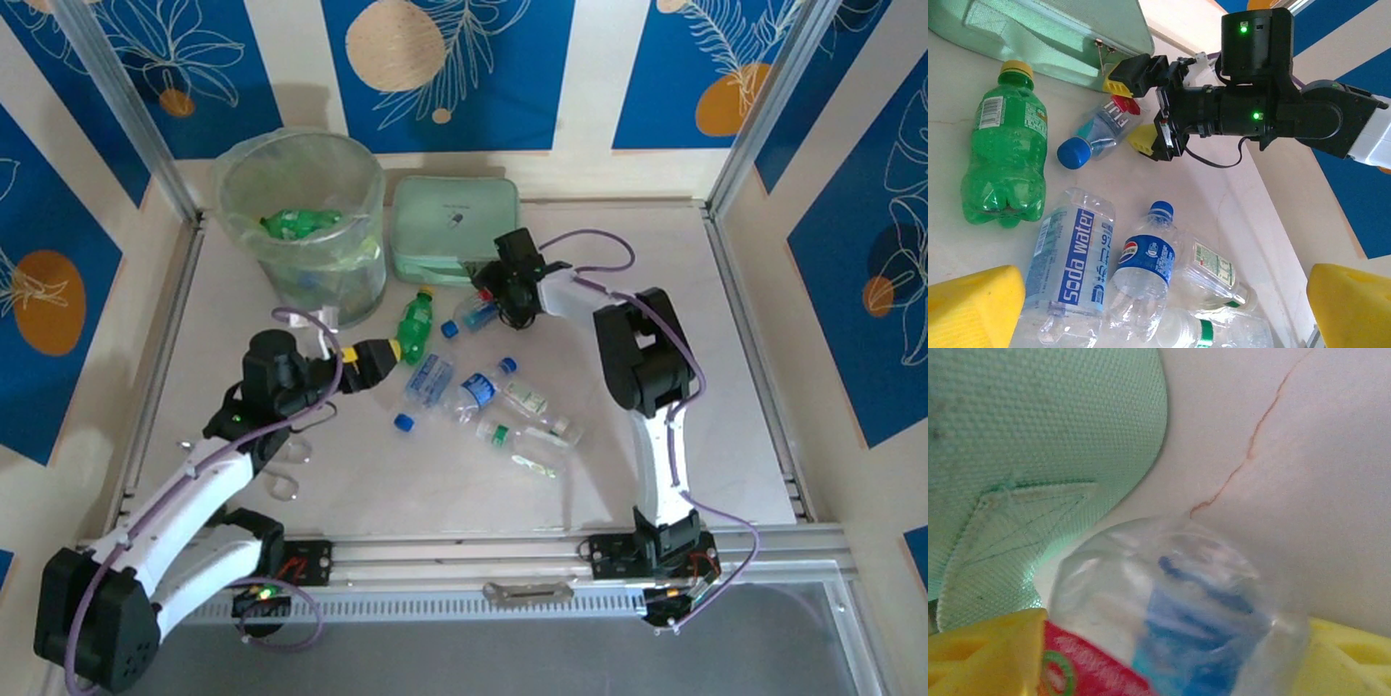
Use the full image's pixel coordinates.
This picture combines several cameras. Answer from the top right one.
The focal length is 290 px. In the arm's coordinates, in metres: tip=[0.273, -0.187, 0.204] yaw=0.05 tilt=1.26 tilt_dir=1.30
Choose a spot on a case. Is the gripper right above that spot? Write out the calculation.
Case: pixel (1036, 36)
Spot straight below the gripper: (977, 343)
Error right in the image ≈ -0.062 m (measured in the arm's xy plane; from this camera angle, the point appears right of the landing spot)
Error up in the image ≈ 0.266 m
Image right, in the arm's axes = (cos(yaw), sin(yaw)) = (cos(0.05), sin(0.05)) = (0.999, 0.050)
Image up, in the arm's axes = (-sin(yaw), cos(yaw)) = (-0.050, 0.999)
Move = error right × image right + error up × image up = -0.062 × (0.999, 0.050) + 0.266 × (-0.050, 0.999) = (-0.075, 0.263) m
Goal = tip + move = (0.273, -0.187) + (-0.075, 0.263) = (0.198, 0.076) m
Length of the move = √((-0.075)² + 0.263²) = 0.273 m
Lined up (within 0.02 m)? 0.273 ≥ 0.02, so no
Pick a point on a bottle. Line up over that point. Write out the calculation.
Bottle: pixel (1100, 129)
Spot straight below the gripper: (977, 343)
Error right in the image ≈ 0.041 m
Error up in the image ≈ 0.217 m
Image right, in the arm's axes = (cos(yaw), sin(yaw)) = (cos(0.05), sin(0.05)) = (0.999, 0.050)
Image up, in the arm's axes = (-sin(yaw), cos(yaw)) = (-0.050, 0.999)
Move = error right × image right + error up × image up = 0.041 × (0.999, 0.050) + 0.217 × (-0.050, 0.999) = (0.030, 0.219) m
Goal = tip + move = (0.273, -0.187) + (0.030, 0.219) = (0.303, 0.032) m
Length of the move = √(0.030² + 0.219²) = 0.221 m
Lined up to begin with (within 0.02 m)? 0.221 ≥ 0.02, so no
